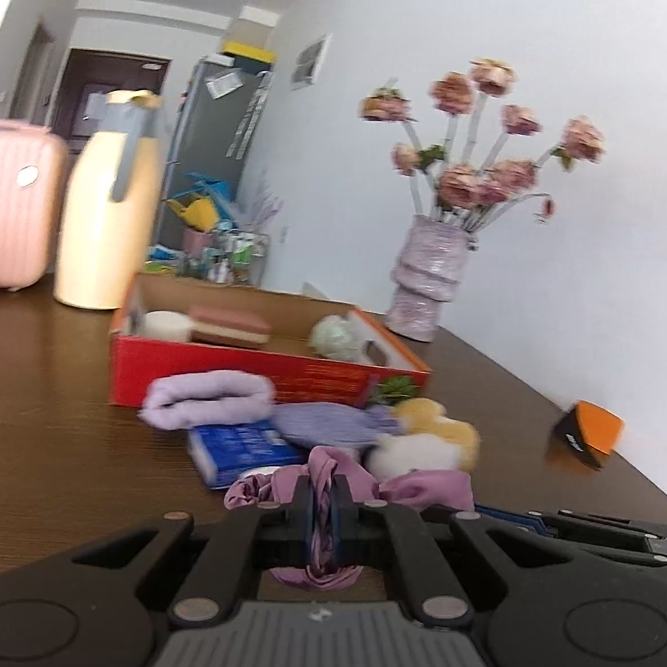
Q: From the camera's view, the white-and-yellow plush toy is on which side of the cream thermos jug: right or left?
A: Right.
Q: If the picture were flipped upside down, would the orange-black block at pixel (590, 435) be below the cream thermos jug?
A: No.
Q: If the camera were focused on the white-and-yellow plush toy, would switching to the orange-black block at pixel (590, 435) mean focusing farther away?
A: Yes.
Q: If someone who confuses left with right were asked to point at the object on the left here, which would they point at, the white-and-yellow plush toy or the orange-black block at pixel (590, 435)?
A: The orange-black block.
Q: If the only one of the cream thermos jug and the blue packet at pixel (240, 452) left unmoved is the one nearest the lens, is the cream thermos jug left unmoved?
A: No.
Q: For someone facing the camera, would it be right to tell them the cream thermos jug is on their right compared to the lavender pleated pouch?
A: Yes.
